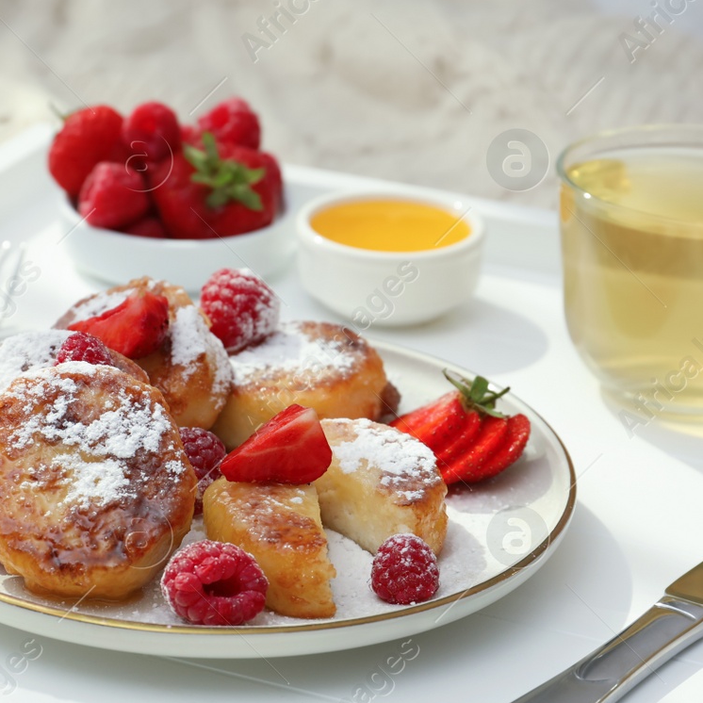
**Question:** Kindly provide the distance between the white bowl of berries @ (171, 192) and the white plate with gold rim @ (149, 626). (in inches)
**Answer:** about 9.5 inches

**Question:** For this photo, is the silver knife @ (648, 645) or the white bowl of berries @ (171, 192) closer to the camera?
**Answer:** the silver knife

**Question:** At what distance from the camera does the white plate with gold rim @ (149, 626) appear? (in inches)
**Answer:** about 19.8 inches

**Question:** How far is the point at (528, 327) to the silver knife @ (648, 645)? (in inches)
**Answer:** about 7.6 inches

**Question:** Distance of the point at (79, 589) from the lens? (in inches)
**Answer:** about 20.2 inches

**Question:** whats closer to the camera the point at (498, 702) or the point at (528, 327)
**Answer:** the point at (498, 702)

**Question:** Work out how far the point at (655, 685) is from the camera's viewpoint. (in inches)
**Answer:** about 20.7 inches

